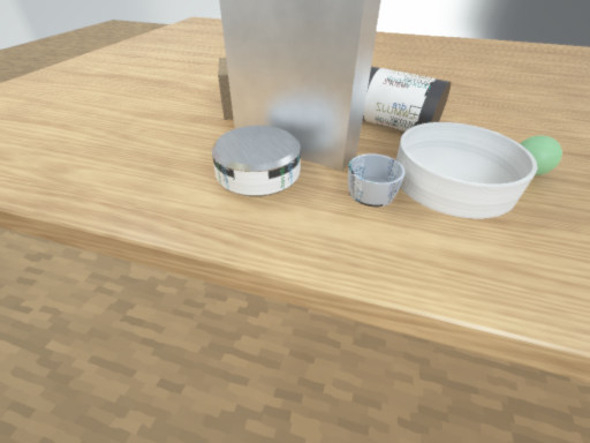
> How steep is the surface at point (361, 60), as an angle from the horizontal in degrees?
89
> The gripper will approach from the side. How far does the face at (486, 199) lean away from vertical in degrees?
2
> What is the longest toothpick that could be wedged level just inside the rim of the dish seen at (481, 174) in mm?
112
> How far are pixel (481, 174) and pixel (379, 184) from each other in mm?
129
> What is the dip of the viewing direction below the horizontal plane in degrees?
42
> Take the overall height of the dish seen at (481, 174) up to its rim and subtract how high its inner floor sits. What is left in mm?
29
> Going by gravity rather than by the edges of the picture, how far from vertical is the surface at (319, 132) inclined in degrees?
0
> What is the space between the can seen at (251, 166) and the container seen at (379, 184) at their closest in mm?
48
